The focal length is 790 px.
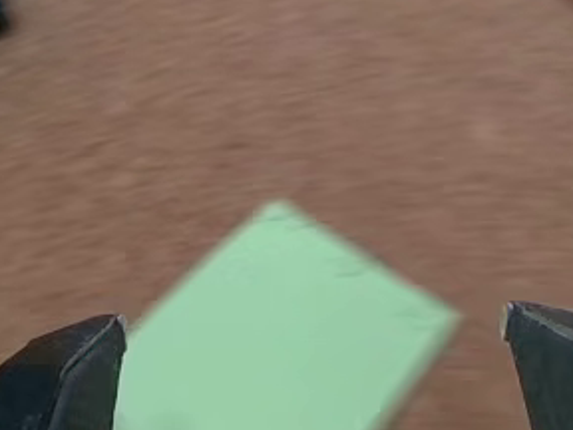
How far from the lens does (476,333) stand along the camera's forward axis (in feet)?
0.57

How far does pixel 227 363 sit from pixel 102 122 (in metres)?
0.08

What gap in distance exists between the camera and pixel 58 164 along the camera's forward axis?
197 mm

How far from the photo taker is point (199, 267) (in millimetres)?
180

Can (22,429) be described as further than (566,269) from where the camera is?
No

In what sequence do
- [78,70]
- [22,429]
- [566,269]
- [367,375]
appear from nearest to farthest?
[22,429]
[367,375]
[566,269]
[78,70]

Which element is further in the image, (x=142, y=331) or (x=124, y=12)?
(x=124, y=12)

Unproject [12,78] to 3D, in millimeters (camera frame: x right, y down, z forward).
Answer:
(-76, -38, 216)

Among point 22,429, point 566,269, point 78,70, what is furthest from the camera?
point 78,70

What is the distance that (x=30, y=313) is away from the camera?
6.63 inches

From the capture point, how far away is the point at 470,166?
0.21 metres

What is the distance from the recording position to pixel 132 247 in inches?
7.18

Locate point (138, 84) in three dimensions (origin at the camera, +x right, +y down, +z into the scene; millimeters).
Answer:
(-41, -36, 218)

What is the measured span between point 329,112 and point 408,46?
0.128 ft

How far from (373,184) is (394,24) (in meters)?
0.07

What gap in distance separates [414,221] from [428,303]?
2.4cm

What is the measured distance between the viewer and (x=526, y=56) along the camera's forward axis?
240 mm

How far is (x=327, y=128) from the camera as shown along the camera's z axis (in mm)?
213

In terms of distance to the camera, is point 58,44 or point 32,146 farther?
point 58,44

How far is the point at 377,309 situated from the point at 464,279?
0.92 inches

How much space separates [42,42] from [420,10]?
116 millimetres

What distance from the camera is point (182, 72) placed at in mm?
222

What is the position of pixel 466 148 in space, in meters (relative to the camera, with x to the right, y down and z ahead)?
(0.048, -0.017, 0.213)
